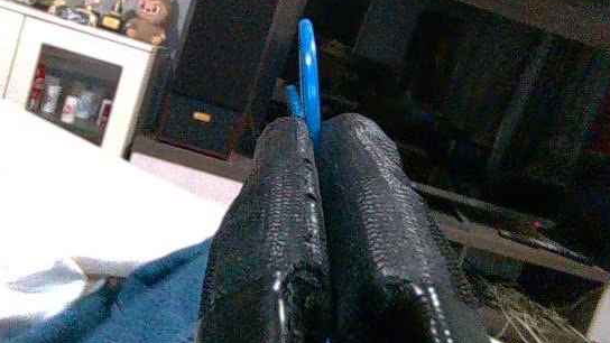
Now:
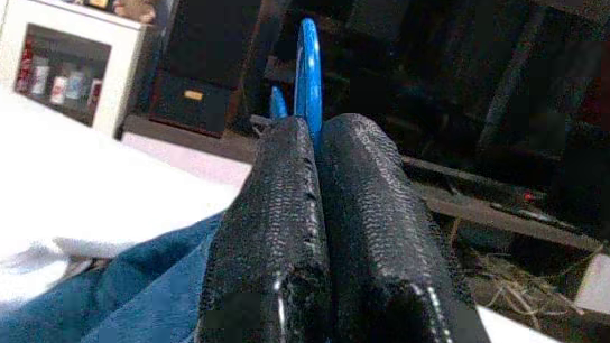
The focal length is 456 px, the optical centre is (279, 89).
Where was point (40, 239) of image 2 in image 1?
[62, 258]
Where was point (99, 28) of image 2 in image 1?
[110, 49]
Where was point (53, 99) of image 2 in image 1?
[63, 118]
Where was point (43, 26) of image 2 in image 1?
[56, 46]
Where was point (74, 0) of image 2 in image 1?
[87, 22]
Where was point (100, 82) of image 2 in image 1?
[110, 102]
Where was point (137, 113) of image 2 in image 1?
[145, 134]
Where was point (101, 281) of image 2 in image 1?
[115, 299]
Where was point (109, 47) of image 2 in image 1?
[120, 68]
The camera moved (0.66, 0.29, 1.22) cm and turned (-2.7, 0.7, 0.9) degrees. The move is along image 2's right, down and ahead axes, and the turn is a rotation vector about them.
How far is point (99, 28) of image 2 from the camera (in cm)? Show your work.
Match in image 1: (110, 49)
Lens distortion: small
Without the rotation = (110, 49) rotated by (2.7, -0.7, -0.9) degrees = (102, 30)
Shift in x = 102 − 99 = 3 px, too small to triangulate
Depth by eye ≈ 121.0 cm
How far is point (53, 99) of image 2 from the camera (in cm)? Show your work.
Match in image 1: (63, 118)
Lens distortion: small
Without the rotation = (63, 118) rotated by (2.7, -0.7, -0.9) degrees = (57, 100)
Shift in x = 57 − 53 = 4 px, too small to triangulate
Depth by eye ≈ 127.5 cm
